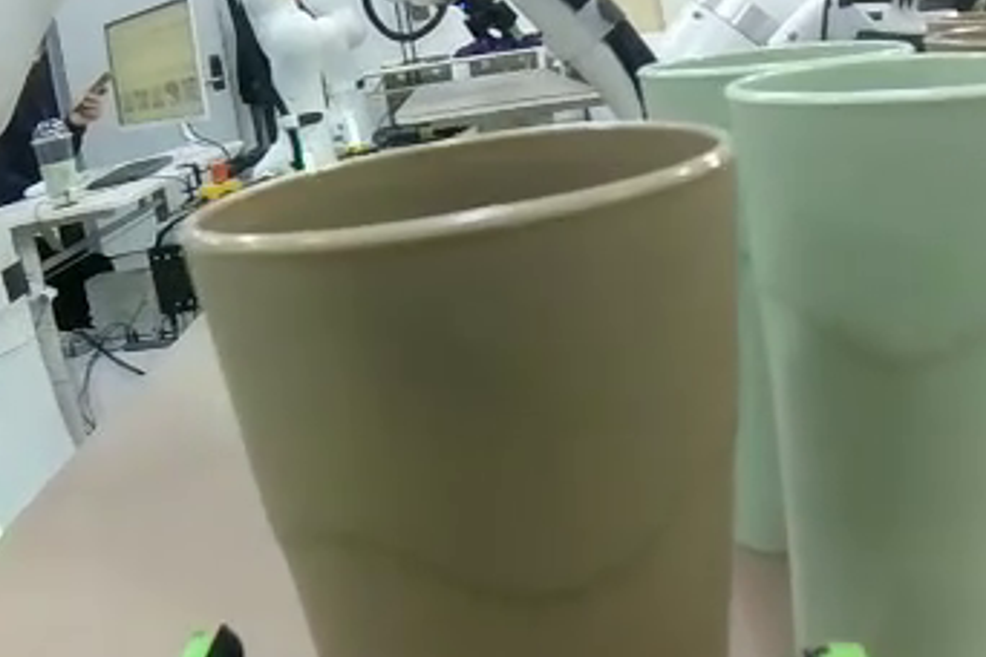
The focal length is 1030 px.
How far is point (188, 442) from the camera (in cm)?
52.4
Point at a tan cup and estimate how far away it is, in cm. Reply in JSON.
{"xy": [480, 338], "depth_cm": 12.7}
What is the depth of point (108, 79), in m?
3.120
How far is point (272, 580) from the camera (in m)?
0.374
